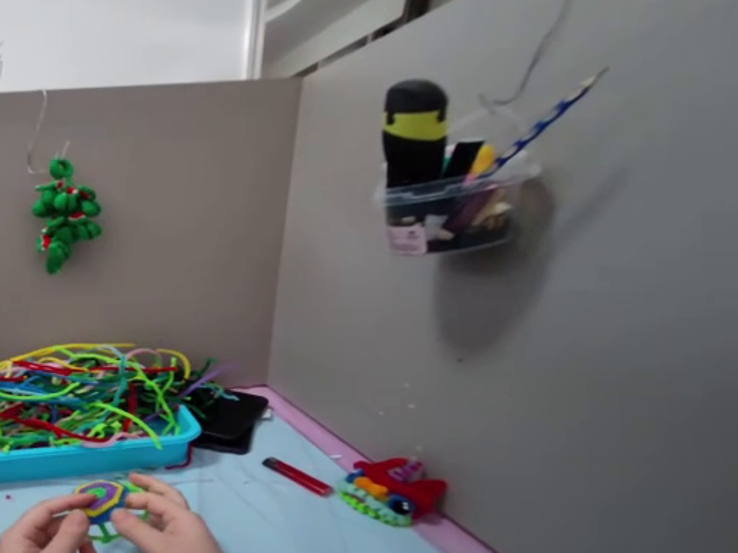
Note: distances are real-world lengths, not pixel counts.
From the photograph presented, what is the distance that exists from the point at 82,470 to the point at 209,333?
0.593 m

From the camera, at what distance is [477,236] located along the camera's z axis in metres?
0.462

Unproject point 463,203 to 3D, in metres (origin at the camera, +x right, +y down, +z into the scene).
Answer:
(0.056, -0.066, 0.450)

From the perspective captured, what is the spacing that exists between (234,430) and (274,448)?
0.201 ft

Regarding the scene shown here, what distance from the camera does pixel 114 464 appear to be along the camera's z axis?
1.489 ft

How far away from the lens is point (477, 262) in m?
0.521

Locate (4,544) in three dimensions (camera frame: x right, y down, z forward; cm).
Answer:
(-22.8, 25.7, 22.3)

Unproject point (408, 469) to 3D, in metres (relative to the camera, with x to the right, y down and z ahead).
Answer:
(0.055, 0.275, 0.558)

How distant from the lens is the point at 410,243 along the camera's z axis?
0.459 m

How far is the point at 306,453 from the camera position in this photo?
2.042ft

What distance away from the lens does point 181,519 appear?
307mm

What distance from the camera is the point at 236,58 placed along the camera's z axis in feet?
6.750

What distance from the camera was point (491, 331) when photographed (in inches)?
20.27

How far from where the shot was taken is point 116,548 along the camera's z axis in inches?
13.49
